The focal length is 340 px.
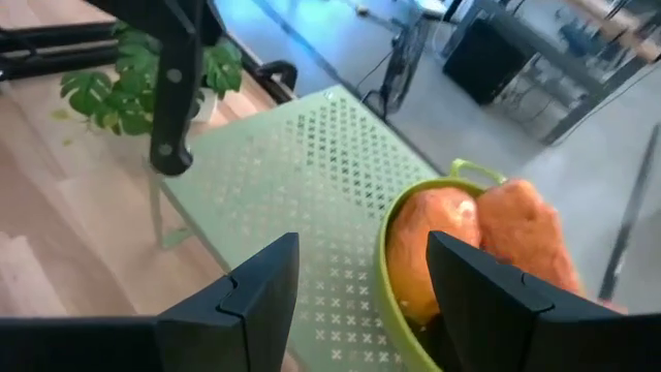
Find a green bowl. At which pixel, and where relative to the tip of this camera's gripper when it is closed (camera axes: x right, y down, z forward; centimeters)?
[384, 292], offset (1.4, 3.9, 6.9)

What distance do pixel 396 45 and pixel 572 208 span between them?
1598mm

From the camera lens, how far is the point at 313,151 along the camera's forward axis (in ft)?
1.05

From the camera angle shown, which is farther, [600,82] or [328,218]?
[600,82]

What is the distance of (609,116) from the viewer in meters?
3.38

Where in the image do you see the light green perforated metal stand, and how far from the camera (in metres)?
[309, 196], 0.284 metres

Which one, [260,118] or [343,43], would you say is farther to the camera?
[343,43]

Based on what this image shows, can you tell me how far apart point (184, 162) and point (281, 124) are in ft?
0.51

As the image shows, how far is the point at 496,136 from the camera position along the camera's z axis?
7.861 feet

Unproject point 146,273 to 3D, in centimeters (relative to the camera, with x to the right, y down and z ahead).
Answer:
(-19.9, 9.1, 34.4)

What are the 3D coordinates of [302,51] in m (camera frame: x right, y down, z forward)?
(-0.244, -0.913, 2.257)

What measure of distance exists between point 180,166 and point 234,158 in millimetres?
105

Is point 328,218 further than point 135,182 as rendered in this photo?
No

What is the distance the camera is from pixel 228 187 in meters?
0.26

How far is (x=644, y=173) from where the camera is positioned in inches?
113.49

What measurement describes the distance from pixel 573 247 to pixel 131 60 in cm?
233.1

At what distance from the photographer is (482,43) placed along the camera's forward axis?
2.41m

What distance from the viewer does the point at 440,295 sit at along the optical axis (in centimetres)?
9.5

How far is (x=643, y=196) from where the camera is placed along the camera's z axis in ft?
8.65
